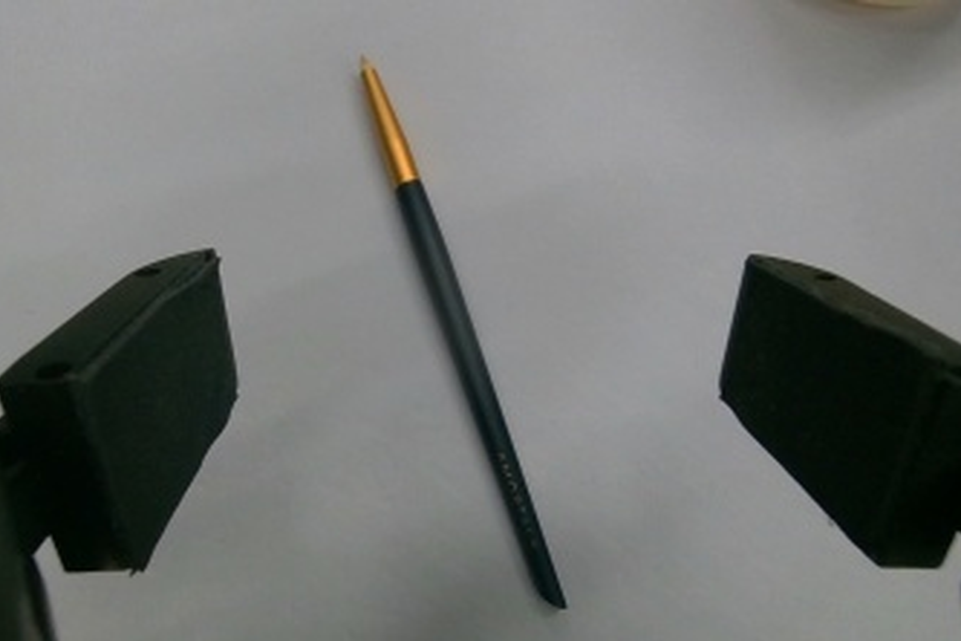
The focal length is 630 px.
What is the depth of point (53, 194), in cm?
15.5
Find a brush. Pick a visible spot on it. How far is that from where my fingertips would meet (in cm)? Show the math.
Where the fingertips would meet: at (472, 319), depth: about 10.8 cm
Brush: at (463, 330), depth: about 15.8 cm
Forward = object depth - fingertip depth = 15.8 - 10.8 = 5.0 cm
Right of the fingertips: about 0.0 cm
Down from the fingertips: about 0.1 cm
Straight-line distance = sqrt(forward^2 + right^2 + down^2) = sqrt(5.0^2 + 0.0^2 + 0.1^2) = 5.0 cm
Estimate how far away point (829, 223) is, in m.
0.182
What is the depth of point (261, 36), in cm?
17.3
